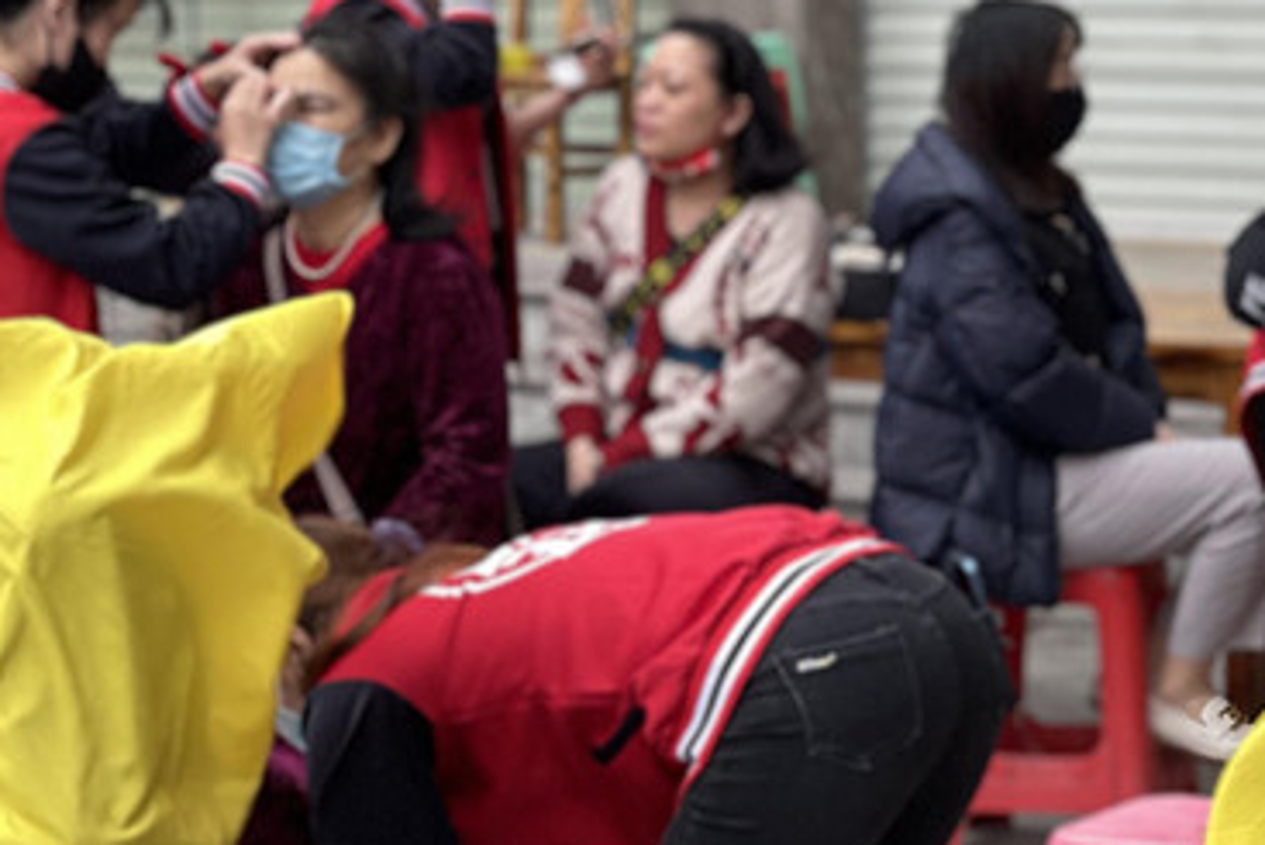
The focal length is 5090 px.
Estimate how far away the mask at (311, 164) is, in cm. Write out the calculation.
Edges: (297, 120), (297, 209)
Actual size: about 11.4 cm
Size in the image = 209 - 120 = 89 px
Distance from the camera = focal length * actual size / size in the image = 5090 * 11.4 / 89 = 652.0 cm
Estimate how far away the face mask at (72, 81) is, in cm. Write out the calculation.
Edges: (52, 107), (100, 62)
Actual size: about 8.1 cm
Size in the image = sqrt((100 - 52)^2 + (107 - 62)^2) = 66 px
Distance from the camera = focal length * actual size / size in the image = 5090 * 8.1 / 66 = 624.7 cm
